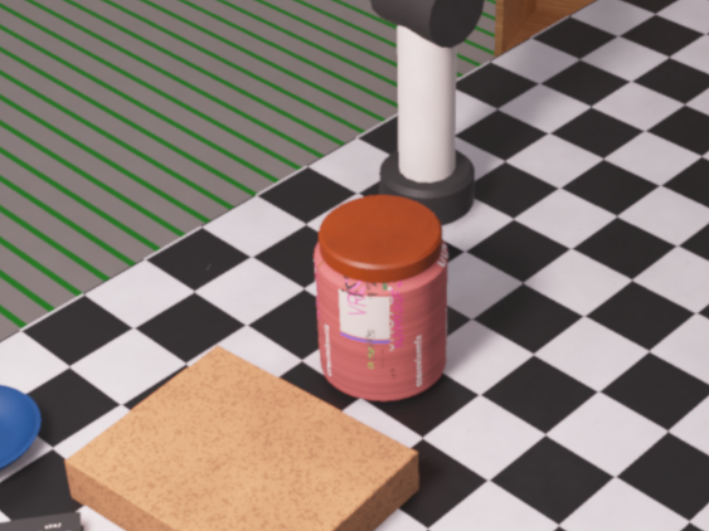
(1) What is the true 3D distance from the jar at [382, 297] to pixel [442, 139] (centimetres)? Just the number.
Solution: 22.5
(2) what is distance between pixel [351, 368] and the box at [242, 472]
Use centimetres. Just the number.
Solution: 11.9
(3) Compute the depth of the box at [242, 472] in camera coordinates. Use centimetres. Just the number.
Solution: 97.4
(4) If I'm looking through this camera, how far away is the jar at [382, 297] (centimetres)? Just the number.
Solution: 101.0
